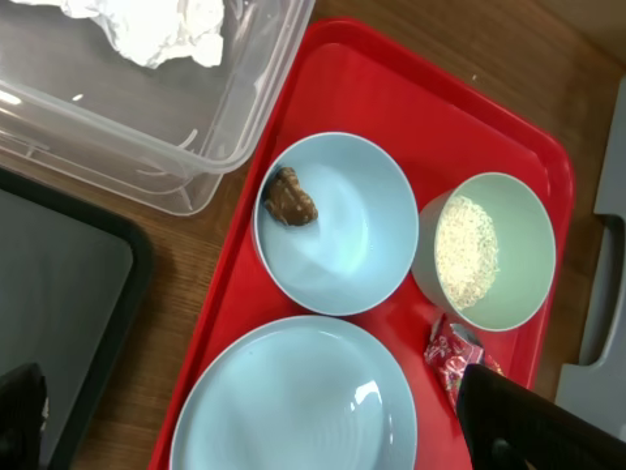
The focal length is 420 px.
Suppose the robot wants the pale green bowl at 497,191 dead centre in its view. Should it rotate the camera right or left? Right.
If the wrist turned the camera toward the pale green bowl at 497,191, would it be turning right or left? Right.
